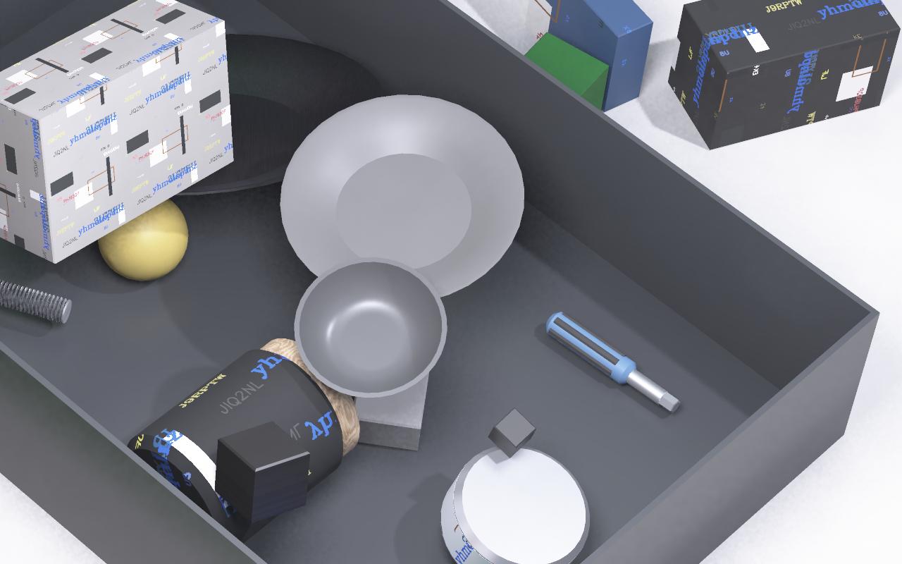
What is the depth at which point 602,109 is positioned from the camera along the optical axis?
227.4 centimetres

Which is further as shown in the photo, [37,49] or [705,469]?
[37,49]

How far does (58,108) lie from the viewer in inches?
77.01

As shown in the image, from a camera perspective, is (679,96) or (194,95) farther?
(679,96)

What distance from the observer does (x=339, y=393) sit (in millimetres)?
1998

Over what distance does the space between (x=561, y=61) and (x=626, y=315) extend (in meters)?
0.187

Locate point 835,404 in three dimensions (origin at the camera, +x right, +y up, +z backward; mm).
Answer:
(235, -75, -2062)

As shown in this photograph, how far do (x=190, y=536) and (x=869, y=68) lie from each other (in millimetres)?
628

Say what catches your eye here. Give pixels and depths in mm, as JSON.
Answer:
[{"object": "box", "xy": [600, 38], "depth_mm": 2239}, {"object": "bowl", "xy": [370, 327], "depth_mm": 2013}]

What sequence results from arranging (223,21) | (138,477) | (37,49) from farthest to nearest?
1. (37,49)
2. (223,21)
3. (138,477)

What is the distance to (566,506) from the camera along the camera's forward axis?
2.006 meters

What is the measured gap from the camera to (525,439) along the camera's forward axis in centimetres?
199.9

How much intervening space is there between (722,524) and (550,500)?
108 millimetres

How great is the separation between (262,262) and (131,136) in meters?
0.177

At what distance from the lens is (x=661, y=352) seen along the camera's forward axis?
7.020ft

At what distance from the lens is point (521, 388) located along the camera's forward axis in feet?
6.924

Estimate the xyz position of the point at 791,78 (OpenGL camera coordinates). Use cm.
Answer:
(22.5, 13.4, -223.6)

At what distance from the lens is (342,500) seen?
2.042 metres
